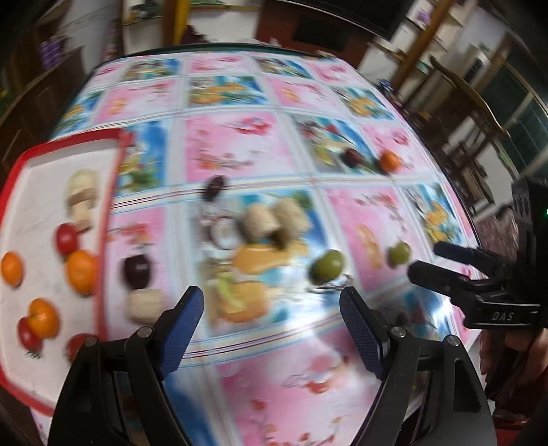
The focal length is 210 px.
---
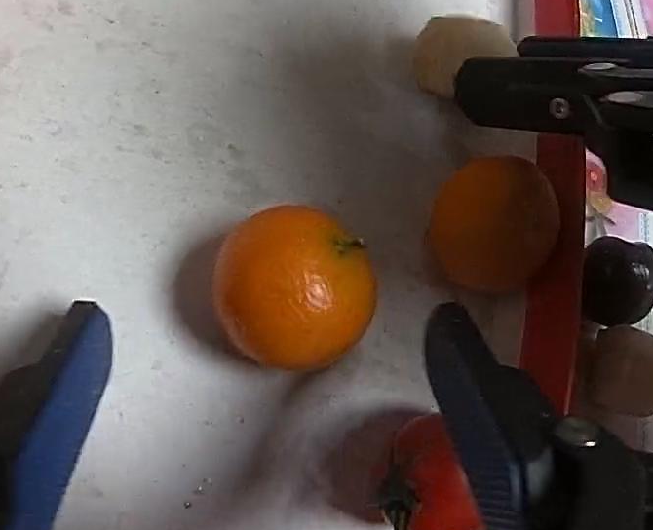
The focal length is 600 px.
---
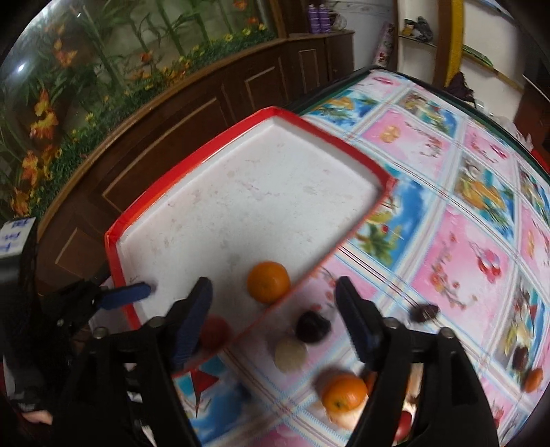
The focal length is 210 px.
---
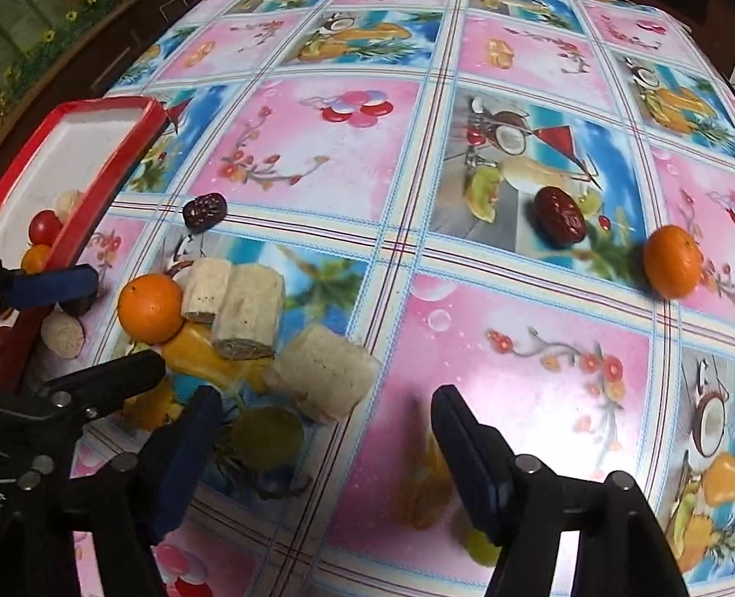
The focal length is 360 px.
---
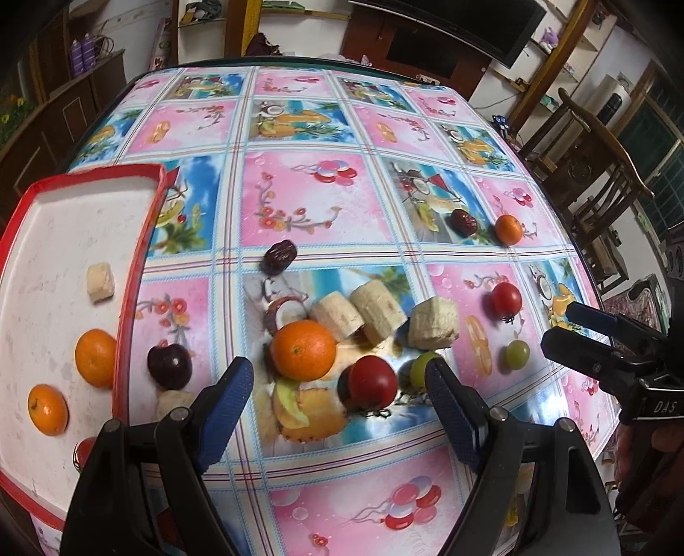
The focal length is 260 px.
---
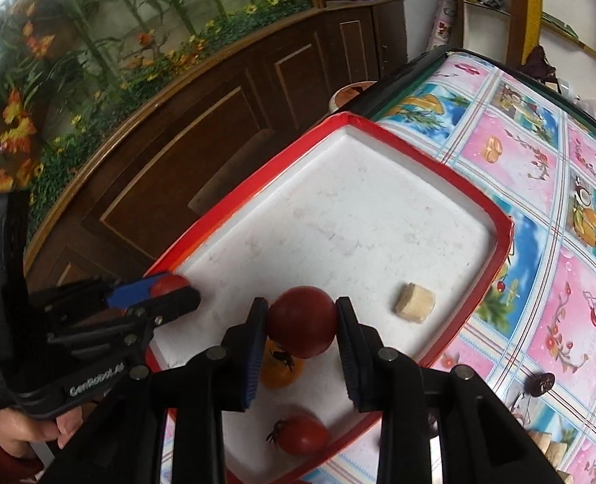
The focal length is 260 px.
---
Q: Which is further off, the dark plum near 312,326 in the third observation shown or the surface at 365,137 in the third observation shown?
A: The surface at 365,137 in the third observation shown.
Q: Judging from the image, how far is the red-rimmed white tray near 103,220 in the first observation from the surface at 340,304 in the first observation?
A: 18 centimetres.
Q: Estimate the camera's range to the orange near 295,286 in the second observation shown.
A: 11 centimetres.
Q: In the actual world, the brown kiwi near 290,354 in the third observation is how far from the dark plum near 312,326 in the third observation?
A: 3 centimetres.
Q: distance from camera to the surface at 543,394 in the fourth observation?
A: 13 centimetres.
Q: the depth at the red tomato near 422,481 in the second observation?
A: 12 centimetres.
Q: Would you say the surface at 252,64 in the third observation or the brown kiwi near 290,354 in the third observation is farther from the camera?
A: The surface at 252,64 in the third observation.
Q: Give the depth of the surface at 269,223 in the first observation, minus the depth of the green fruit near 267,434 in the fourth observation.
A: 5 centimetres.
